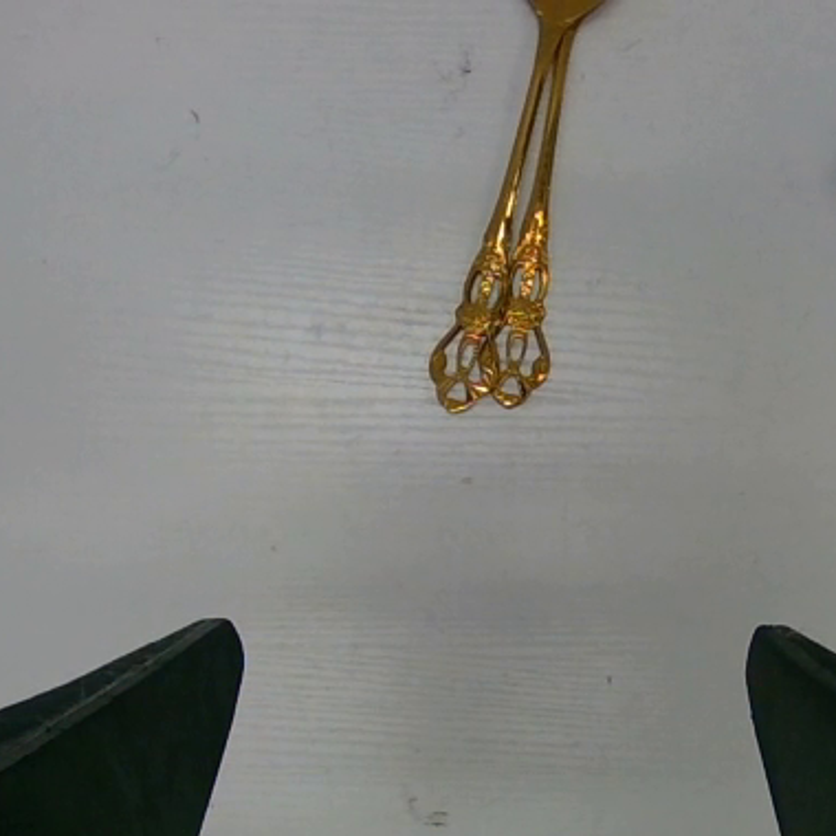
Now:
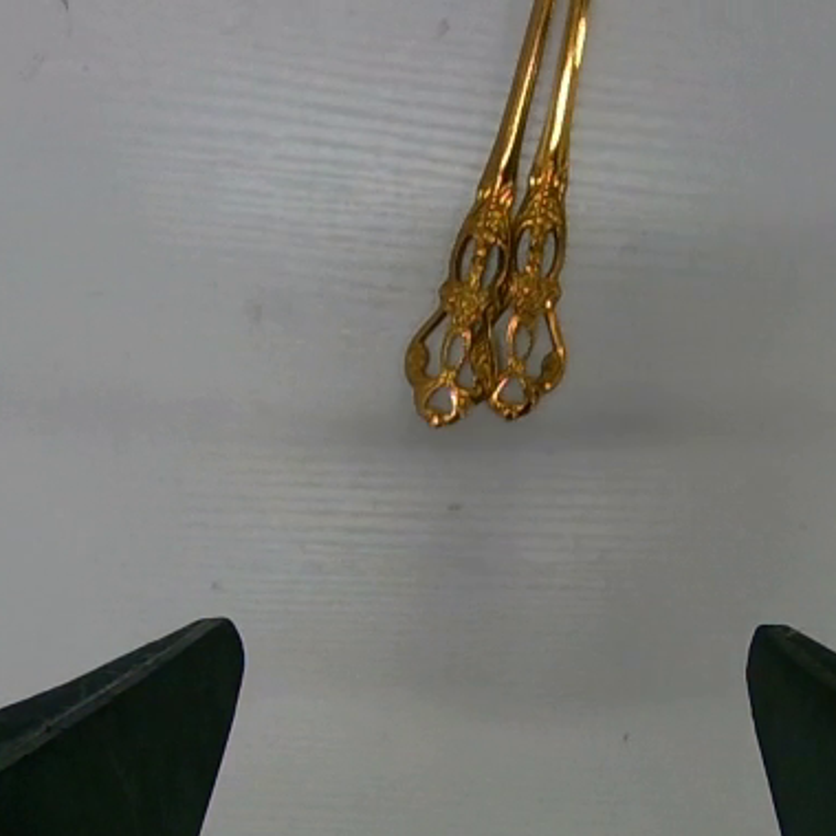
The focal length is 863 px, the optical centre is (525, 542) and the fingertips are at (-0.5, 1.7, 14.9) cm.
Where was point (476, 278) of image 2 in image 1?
[483, 302]
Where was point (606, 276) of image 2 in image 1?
[577, 301]
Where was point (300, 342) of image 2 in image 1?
[349, 352]
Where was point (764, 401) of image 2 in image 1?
[703, 396]
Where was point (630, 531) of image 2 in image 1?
[606, 499]
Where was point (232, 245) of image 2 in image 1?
[300, 282]
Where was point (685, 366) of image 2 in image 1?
[640, 368]
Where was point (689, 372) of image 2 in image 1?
[644, 373]
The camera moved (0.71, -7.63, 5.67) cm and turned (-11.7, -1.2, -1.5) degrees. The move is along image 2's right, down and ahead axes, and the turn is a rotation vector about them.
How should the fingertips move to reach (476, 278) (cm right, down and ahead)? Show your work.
In image 1: (483, 302)
Lens distortion: small
Corrected for the turn = (483, 302) rotated by (11.7, 1.2, 1.5) degrees = (508, 97)
Disparity in y = 97 − 278 = -181 px
Pixels from centre = 97 − 542 = -445 px
Depth = (focal length × move down − pixels from centre × move ahead) ÷ disparity = (863 × (-7.63) − (-445) × 5.67) ÷ (-181) = (-6584.69 − (-2523.15)) ÷ (-181) = -4061.54 ÷ (-181) = 22.4 cm
Right of the camera = (x − centre x) × depth ÷ focal length = (476 − 525) × 22.4 ÷ 863 = -1.3 cm
Down from the camera = (y − centre y) × depth ÷ focal length = (278 − 542) × 22.4 ÷ 863 = -6.9 cm
From the fingertips = (right, down, depth) − fingertips = (-1.3, -6.9, 22.4) − (-0.5, 1.7, 14.9) = (-0.8, -8.6, 7.5) cm
Between the fingers? no
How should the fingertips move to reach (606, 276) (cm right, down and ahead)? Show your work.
In image 1: (577, 301)
Lens distortion: small
Corrected for the turn = (577, 301) rotated by (11.7, 1.2, 1.5) degrees = (610, 98)
Disparity in y = 98 − 276 = -178 px
Pixels from centre = 98 − 542 = -444 px
Depth = (focal length × move down − pixels from centre × move ahead) ÷ disparity = (863 × (-7.63) − (-444) × 5.67) ÷ (-178) = (-6584.69 − (-2517.48)) ÷ (-178) = -4067.21 ÷ (-178) = 22.8 cm
Right of the camera = (x − centre x) × depth ÷ focal length = (606 − 525) × 22.8 ÷ 863 = 2.1 cm
Down from the camera = (y − centre y) × depth ÷ focal length = (276 − 542) × 22.8 ÷ 863 = -7.0 cm
From the fingertips = (right, down, depth) − fingertips = (2.1, -7.0, 22.8) − (-0.5, 1.7, 14.9) = (2.6, -8.7, 7.9) cm
Between the fingers? no
